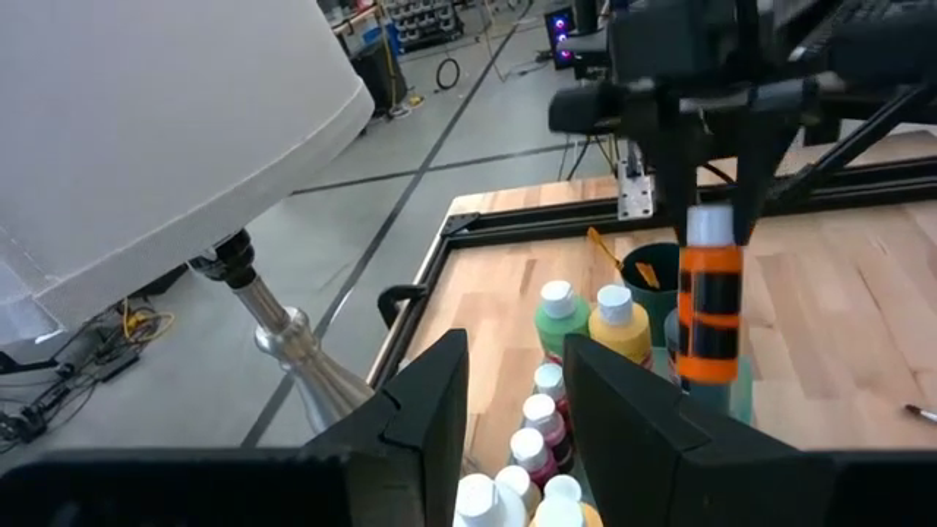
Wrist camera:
Along where the gripper points, the separation between its tips and the green bottle is 10.8 inches.
Ignoring sideways offset, the dark cup @ 659,255 is ahead of the fingertips along the gripper's axis by 15.1 inches.
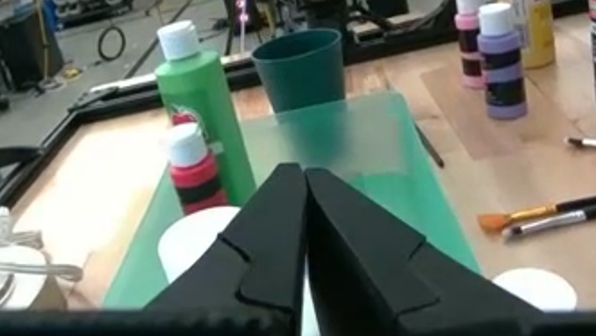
Along where the gripper points, the separation between its tips and the magenta paint bottle @ 501,44 is 14.6 inches.
Ignoring sideways offset, the red bottle @ 194,173 is ahead of the fingertips along the gripper's axis by 10.8 inches.
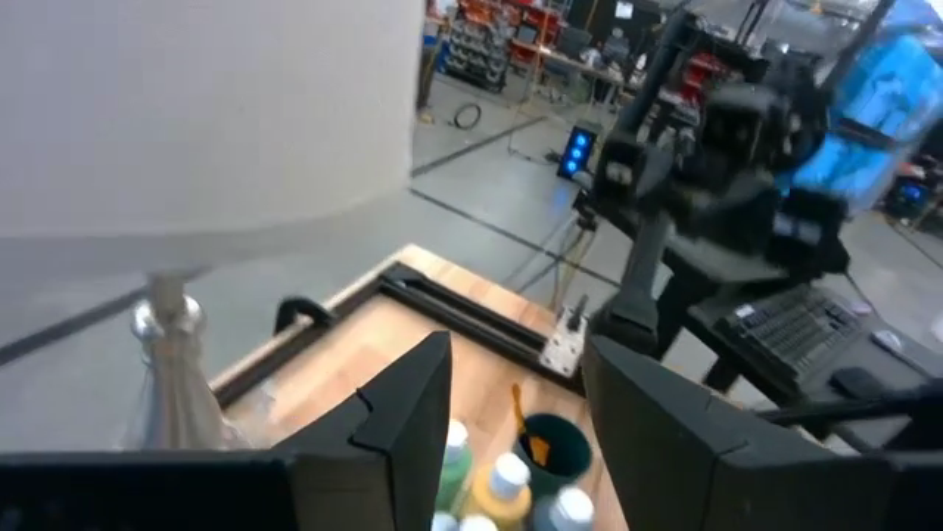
Along where the gripper points, the separation between its tips and the green bottle is 8.4 inches.
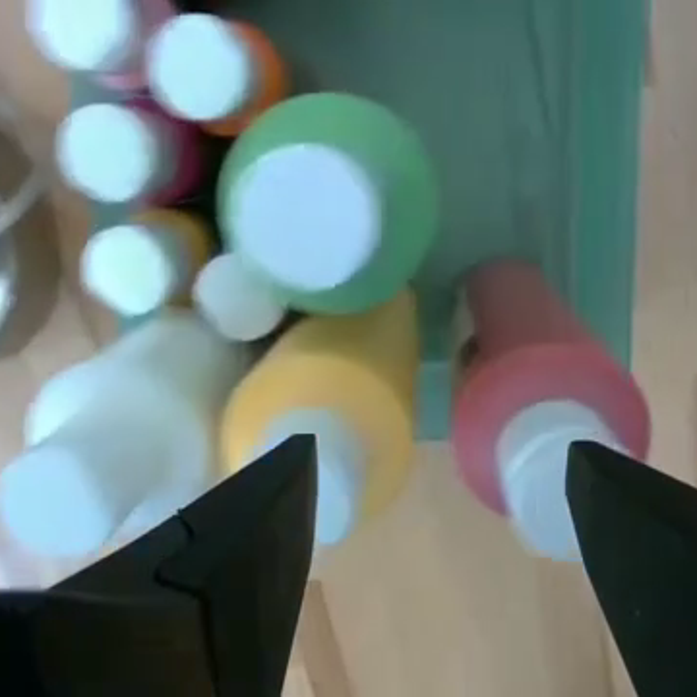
Along where the gripper points, the separation between its tips and the green bottle is 0.9 inches.
